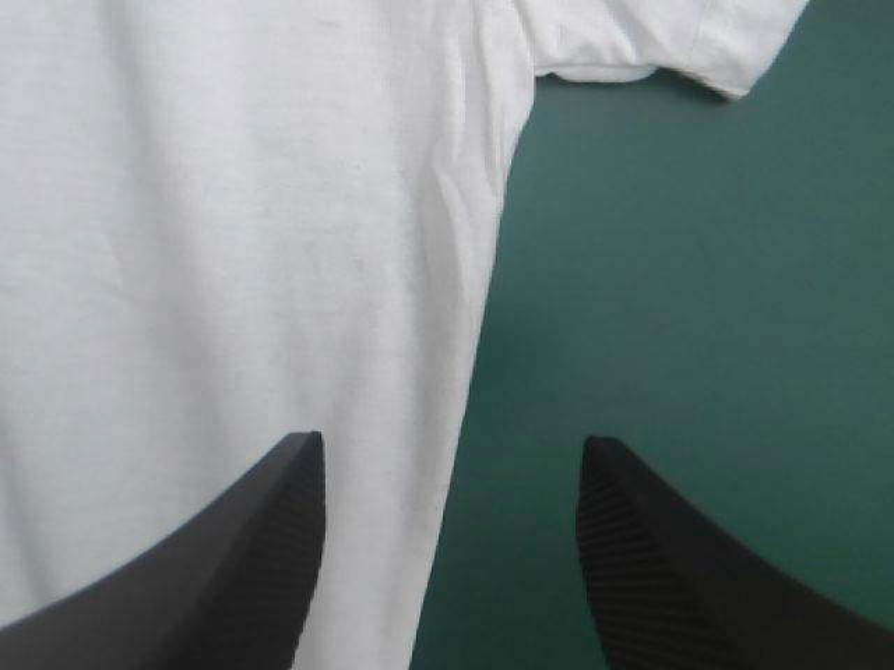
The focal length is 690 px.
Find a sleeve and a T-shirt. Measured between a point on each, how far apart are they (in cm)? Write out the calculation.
Sleeve: pixel (721, 42), depth ≈ 19.8 cm
T-shirt: pixel (253, 191), depth ≈ 18.7 cm
Offset across the image ≈ 13.8 cm
Depth offset = 19.8 − 18.7 = 1.1 cm
Distance = √(offset across the image² + depth offset²) = √(13.8² + 1.1²) = 13.8 cm
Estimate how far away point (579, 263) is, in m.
0.201
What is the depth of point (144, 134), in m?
0.183
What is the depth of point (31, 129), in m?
0.180
